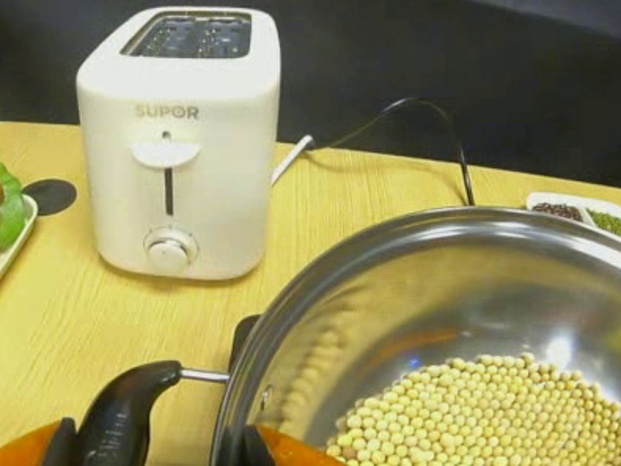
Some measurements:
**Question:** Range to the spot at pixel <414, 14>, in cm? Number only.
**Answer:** 51.3

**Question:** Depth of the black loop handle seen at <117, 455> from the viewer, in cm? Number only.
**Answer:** 11.4

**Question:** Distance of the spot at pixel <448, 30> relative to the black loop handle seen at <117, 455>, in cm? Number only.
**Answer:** 57.0

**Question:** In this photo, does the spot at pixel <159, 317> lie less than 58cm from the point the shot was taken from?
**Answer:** Yes.

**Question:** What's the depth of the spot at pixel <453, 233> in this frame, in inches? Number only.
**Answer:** 8.9

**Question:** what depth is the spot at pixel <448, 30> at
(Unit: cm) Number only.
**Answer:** 52.7

